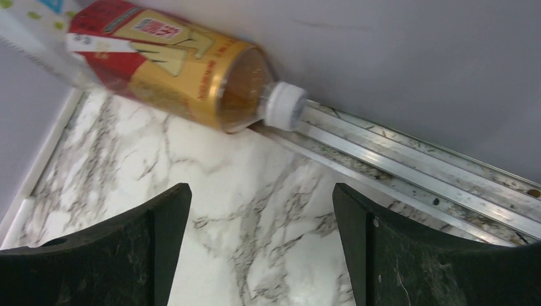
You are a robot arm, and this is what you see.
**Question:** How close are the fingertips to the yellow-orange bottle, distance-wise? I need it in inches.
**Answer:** 4.0 inches.

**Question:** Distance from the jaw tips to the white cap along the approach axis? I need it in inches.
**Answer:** 2.1 inches.

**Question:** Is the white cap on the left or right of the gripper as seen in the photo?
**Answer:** Right.

